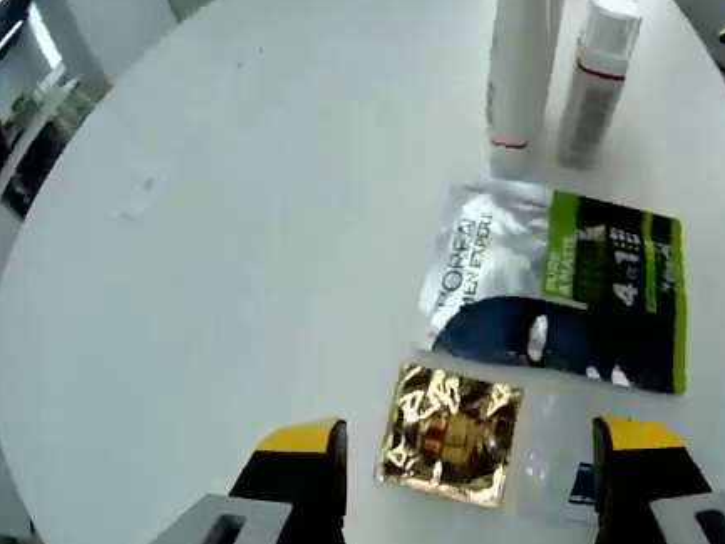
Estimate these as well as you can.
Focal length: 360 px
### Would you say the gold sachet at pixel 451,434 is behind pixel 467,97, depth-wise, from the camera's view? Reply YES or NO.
NO.

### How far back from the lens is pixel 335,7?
43.2 cm.

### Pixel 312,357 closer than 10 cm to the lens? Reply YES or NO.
NO.

